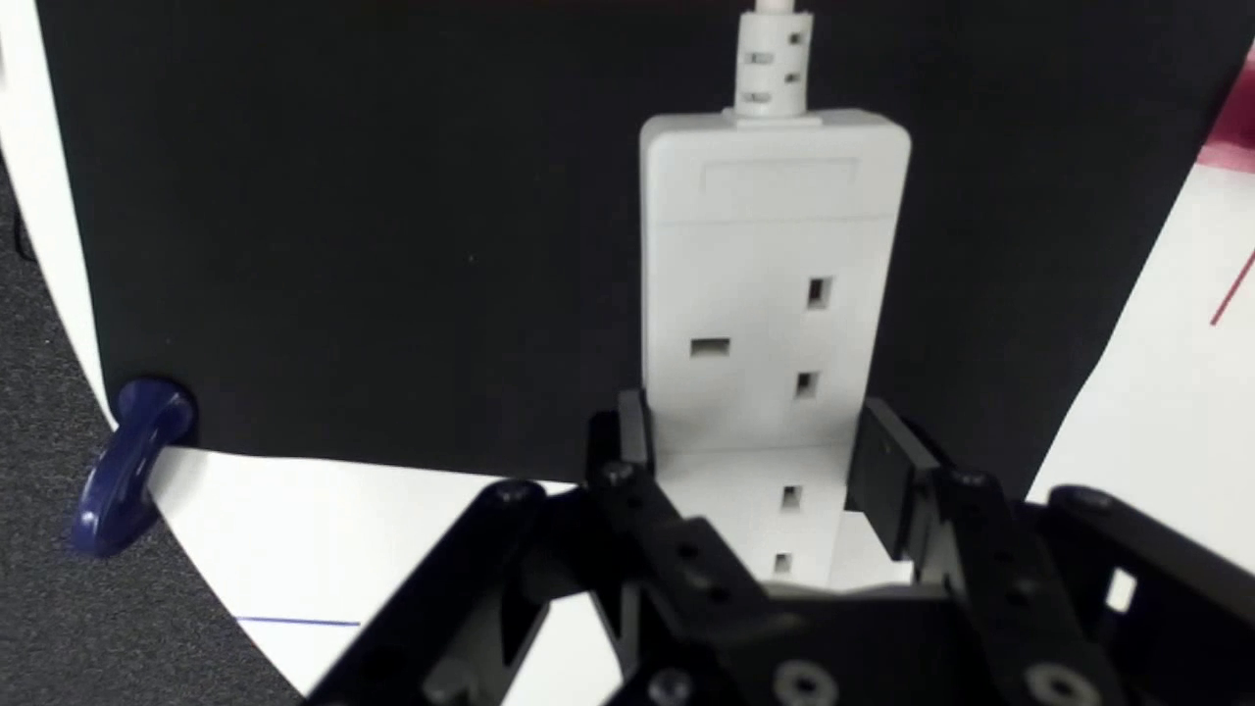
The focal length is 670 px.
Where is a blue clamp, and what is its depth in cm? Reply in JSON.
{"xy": [115, 516], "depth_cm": 29.0}
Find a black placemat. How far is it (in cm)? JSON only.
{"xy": [350, 160], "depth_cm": 25.7}
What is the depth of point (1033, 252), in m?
0.280
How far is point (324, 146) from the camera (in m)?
0.254
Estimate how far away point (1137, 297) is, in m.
0.292
